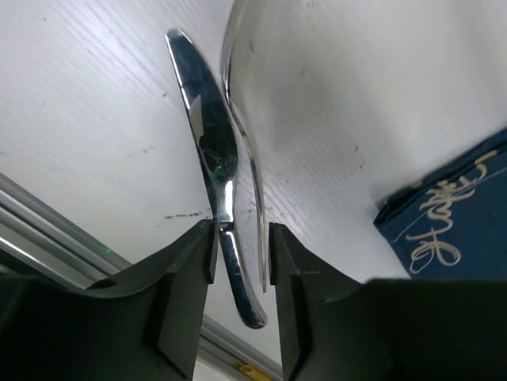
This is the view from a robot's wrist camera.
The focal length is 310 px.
> How far to the side of the end effector does the broad shiny handle near column 250, row 311 lie? No need to be exact.
4 mm right
> What's the depth to the broad shiny handle near column 250, row 311? No need to be exact.
246 mm
